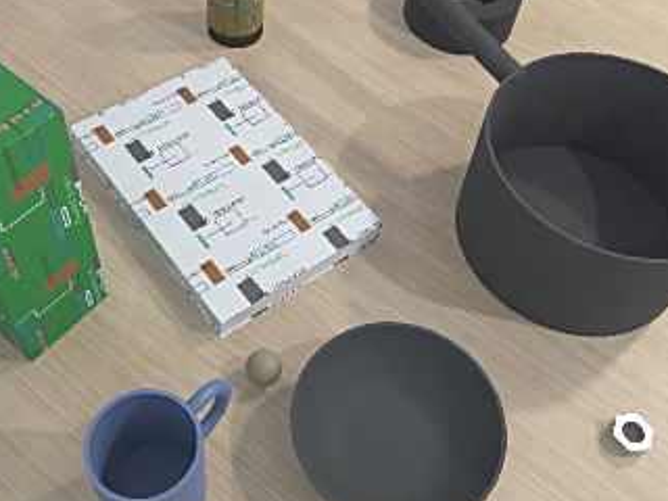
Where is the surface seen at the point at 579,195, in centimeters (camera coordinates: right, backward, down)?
(21.5, -71.6, -4.9)

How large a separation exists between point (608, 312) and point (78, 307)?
38.9 cm

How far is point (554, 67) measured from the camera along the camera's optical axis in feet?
2.158

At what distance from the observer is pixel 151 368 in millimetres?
594

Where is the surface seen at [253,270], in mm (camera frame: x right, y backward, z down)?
(-61, -619, 14)

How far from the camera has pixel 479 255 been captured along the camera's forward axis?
0.647 metres

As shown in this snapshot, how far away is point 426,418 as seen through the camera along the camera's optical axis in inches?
23.26

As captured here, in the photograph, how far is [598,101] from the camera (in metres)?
0.693

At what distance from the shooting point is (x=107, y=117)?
685 mm

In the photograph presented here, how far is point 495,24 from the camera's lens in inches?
30.58

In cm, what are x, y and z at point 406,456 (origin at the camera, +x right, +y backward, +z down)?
(4.9, -57.5, 14.1)

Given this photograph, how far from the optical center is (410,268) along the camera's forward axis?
66.2cm

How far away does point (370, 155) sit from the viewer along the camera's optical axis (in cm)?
72.2
